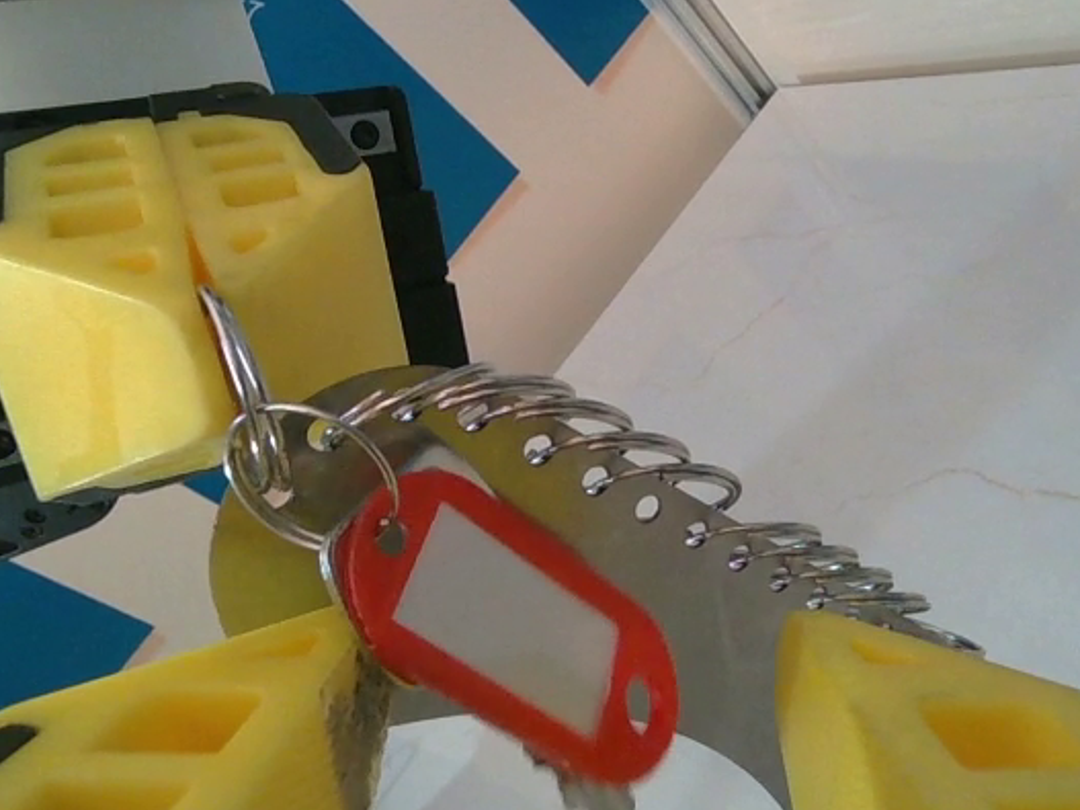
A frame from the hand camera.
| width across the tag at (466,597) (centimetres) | 2.1 |
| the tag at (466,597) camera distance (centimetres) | 8.7 |
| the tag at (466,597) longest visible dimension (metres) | 0.043 |
